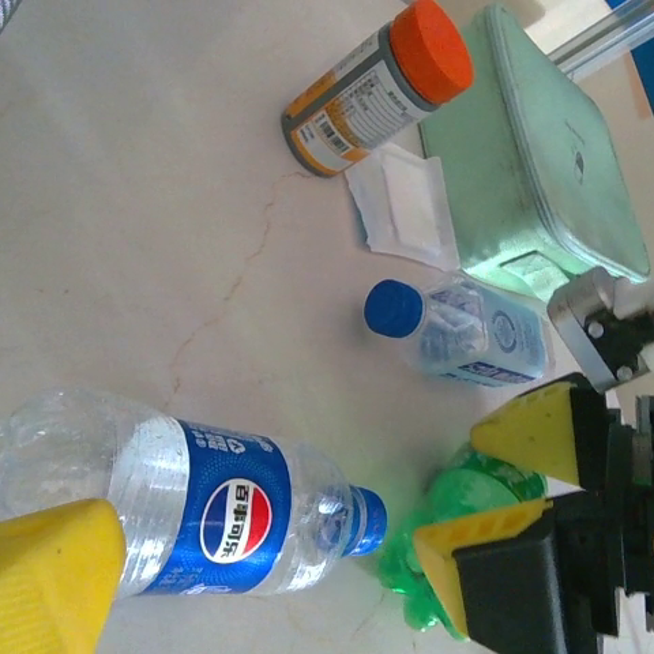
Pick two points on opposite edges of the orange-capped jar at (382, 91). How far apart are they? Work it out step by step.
Actual span ≈ 11.7 cm
Edge pixels: (298, 159), (458, 31)
Span in pixels = √((458 − 298)² + (159 − 31)²) = 205 px
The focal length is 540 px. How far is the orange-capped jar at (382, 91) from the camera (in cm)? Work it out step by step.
Depth = focal length × actual span / span in pixels = 540 × 11.7 / 205 = 30.8 cm
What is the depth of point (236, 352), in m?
0.259
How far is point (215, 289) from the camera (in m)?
0.261
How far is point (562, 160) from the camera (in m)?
0.456
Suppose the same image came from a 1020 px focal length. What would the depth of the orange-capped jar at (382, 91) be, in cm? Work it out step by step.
Depth = focal length × actual span / span in pixels = 1020 × 11.7 / 205 = 58.2 cm
